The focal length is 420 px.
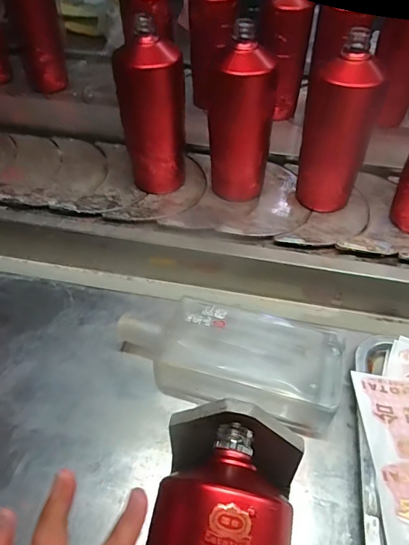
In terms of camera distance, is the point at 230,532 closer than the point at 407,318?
Yes

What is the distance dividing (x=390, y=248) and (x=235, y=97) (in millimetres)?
262

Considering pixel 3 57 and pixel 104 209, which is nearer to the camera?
pixel 104 209

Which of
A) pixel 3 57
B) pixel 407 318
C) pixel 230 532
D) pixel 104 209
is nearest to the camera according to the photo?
pixel 230 532

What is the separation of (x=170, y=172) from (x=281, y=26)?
30.2 cm

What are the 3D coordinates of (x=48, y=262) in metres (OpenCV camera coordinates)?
(-0.226, -0.014, 0.608)

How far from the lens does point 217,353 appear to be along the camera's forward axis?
0.411m

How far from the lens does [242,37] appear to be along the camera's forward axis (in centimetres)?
47.2

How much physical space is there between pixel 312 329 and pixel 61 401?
26.0 centimetres

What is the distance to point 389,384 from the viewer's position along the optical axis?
41.9 centimetres

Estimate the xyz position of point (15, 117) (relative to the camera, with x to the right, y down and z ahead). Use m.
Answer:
(-0.423, -0.348, 0.942)

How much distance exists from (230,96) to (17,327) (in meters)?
0.364

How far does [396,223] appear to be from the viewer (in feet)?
1.855

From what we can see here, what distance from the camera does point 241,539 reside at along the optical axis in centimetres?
21.7

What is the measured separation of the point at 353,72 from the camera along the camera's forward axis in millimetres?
461

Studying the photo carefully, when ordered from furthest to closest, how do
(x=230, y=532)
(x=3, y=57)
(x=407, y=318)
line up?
(x=3, y=57), (x=407, y=318), (x=230, y=532)

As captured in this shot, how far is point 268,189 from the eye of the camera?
614 mm

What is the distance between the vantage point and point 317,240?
0.536 m

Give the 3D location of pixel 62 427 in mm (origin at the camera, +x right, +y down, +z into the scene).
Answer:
(-134, 147, 397)

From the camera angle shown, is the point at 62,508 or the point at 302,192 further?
the point at 302,192

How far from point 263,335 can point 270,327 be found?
0.010 m

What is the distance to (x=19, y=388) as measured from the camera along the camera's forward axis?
1.410 feet

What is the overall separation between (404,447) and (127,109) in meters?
0.481
